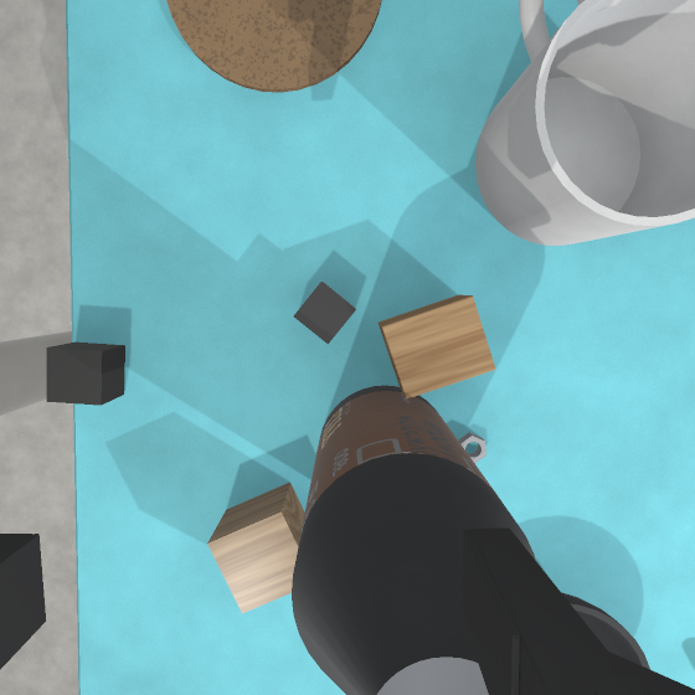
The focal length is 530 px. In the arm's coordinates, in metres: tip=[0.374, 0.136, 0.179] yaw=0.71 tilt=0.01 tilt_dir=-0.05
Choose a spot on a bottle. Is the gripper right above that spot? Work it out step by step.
Bottle: at (391, 549)
Spot straight below the gripper: (316, 385)
Error right in the picture ≈ 0.027 m
Error up in the picture ≈ -0.011 m
Picture right, in the arm's axes = (cos(yaw), sin(yaw)) = (cos(0.71), sin(0.71)) = (0.758, 0.652)
Picture up, in the arm's axes = (-sin(yaw), cos(yaw)) = (-0.652, 0.758)
Move = error right × picture right + error up × picture up = 0.027 × (0.758, 0.652) + (-0.011) × (-0.652, 0.758) = (0.028, 0.009) m
New position = tip + move = (0.374, 0.136) + (0.028, 0.009) = (0.402, 0.145) m
Length of the move = √(0.028² + 0.009²) = 0.029 m
Lined up (within 0.02 m)? 0.029 ≥ 0.02, so no
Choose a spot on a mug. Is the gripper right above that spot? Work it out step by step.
Mug: at (596, 124)
Spot straight below the gripper: (316, 385)
Error right in the picture ≈ 0.139 m
Error up in the picture ≈ 0.127 m
Picture right, in the arm's axes = (cos(yaw), sin(yaw)) = (cos(0.71), sin(0.71)) = (0.758, 0.652)
Picture up, in the arm's axes = (-sin(yaw), cos(yaw)) = (-0.652, 0.758)
Move = error right × picture right + error up × picture up = 0.139 × (0.758, 0.652) + 0.127 × (-0.652, 0.758) = (0.023, 0.187) m
New position = tip + move = (0.374, 0.136) + (0.023, 0.187) = (0.397, 0.323) m
Length of the move = √(0.023² + 0.187²) = 0.188 m
Lined up (within 0.02 m)? 0.188 ≥ 0.02, so no
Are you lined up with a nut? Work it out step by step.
Nut: at (480, 446)
Spot straight below the gripper: (316, 385)
Error right in the picture ≈ 0.085 m
Error up in the picture ≈ -0.030 m
Picture right, in the arm's axes = (cos(yaw), sin(yaw)) = (cos(0.71), sin(0.71)) = (0.758, 0.652)
Picture up, in the arm's axes = (-sin(yaw), cos(yaw)) = (-0.652, 0.758)
Move = error right × picture right + error up × picture up = 0.085 × (0.758, 0.652) + (-0.030) × (-0.652, 0.758) = (0.084, 0.033) m
New position = tip + move = (0.374, 0.136) + (0.084, 0.033) = (0.458, 0.169) m
Length of the move = √(0.084² + 0.033²) = 0.090 m
Lined up (within 0.02 m)? 0.090 ≥ 0.02, so no
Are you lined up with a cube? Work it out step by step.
Cube: at (260, 546)
Spot straight below the gripper: (316, 385)
Error right in the picture ≈ -0.025 m
Error up in the picture ≈ -0.067 m
Picture right, in the arm's axes = (cos(yaw), sin(yaw)) = (cos(0.71), sin(0.71)) = (0.758, 0.652)
Picture up, in the arm's axes = (-sin(yaw), cos(yaw)) = (-0.652, 0.758)
Move = error right × picture right + error up × picture up = -0.025 × (0.758, 0.652) + (-0.067) × (-0.652, 0.758) = (0.025, -0.067) m
New position = tip + move = (0.374, 0.136) + (0.025, -0.067) = (0.399, 0.069) m
Length of the move = √(0.025² + (-0.067)²) = 0.072 m
Lined up (within 0.02 m)? 0.072 ≥ 0.02, so no
